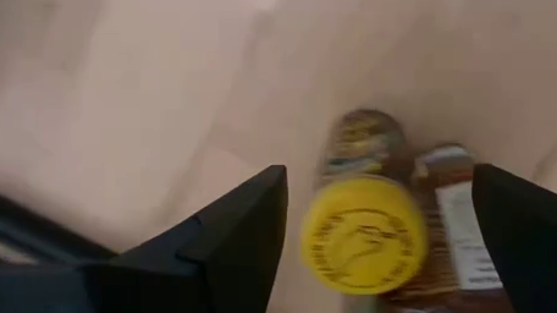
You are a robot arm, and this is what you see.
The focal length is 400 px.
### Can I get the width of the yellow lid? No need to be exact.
5 centimetres.

